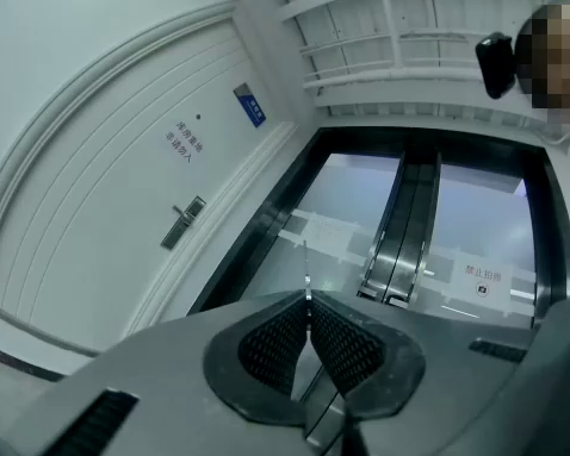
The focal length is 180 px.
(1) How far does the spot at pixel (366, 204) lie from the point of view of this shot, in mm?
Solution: 1038
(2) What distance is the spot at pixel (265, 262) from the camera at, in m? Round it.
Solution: 1.16
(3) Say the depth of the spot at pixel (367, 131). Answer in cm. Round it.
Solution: 125
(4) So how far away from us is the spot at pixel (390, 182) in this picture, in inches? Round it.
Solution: 41
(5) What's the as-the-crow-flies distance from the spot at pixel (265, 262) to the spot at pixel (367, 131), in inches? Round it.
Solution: 51
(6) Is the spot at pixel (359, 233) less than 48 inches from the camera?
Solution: Yes
